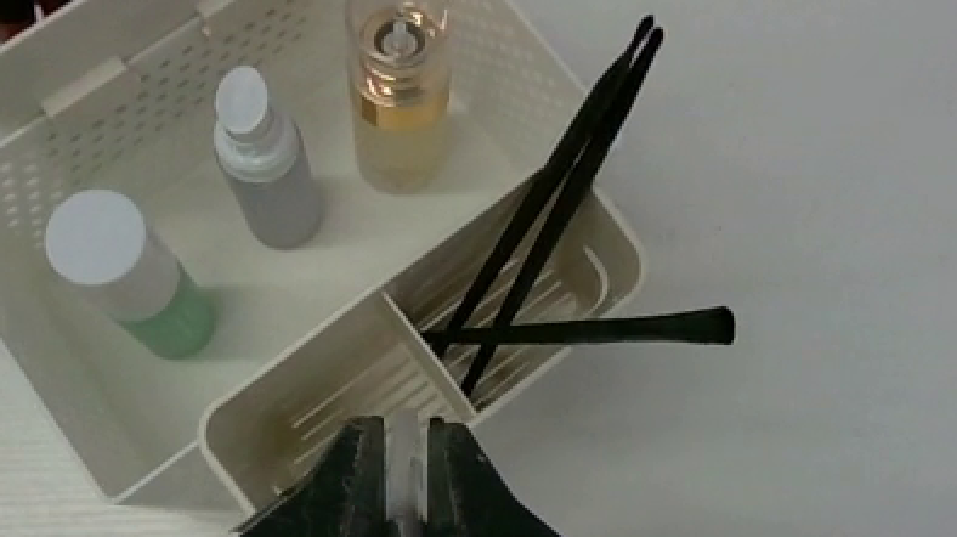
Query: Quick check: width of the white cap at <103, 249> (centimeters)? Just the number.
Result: 2.6
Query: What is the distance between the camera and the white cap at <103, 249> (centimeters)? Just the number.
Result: 27.7
